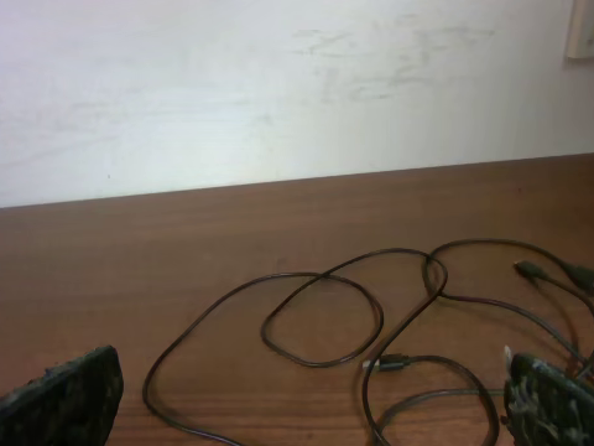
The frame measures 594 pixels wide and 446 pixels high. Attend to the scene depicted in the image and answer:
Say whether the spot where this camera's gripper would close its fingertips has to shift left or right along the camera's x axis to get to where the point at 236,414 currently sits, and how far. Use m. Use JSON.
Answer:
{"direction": "left", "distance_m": 0.046}

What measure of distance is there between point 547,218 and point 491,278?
5.60 inches

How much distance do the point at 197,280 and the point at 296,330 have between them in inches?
5.47

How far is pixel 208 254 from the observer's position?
475 millimetres

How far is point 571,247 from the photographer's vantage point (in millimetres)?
395

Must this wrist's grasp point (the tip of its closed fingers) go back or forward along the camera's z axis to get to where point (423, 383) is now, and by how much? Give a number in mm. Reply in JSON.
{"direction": "forward", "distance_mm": 188}

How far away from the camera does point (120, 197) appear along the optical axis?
0.66 meters

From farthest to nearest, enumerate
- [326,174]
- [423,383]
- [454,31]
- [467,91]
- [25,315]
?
[326,174] > [467,91] > [454,31] > [25,315] > [423,383]

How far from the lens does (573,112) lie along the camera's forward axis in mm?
561

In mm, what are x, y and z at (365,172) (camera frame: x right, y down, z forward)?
(109, -79, 626)

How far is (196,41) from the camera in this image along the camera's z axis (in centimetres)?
54.5

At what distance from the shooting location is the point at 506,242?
1.365 ft

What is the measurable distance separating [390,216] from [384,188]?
0.08 meters

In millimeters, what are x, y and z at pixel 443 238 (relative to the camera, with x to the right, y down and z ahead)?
(164, 17, 439)

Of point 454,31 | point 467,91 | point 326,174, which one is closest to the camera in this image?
point 454,31

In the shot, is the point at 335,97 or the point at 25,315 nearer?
the point at 25,315

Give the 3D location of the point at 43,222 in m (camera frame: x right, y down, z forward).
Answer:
(-0.377, -0.001, 0.615)

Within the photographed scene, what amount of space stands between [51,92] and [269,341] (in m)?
0.50

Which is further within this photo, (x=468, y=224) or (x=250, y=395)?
(x=468, y=224)

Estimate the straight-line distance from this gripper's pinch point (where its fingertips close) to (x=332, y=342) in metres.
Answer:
0.24

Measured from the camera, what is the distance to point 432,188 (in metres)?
0.55

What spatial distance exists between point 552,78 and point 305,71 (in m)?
0.35

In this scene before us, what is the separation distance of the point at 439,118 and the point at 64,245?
54.7 cm

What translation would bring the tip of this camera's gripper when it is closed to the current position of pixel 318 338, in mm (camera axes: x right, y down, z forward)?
(14, 62, 239)

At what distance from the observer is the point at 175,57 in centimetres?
55.8

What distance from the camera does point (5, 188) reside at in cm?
67.2

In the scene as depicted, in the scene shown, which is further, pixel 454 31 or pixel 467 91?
pixel 467 91
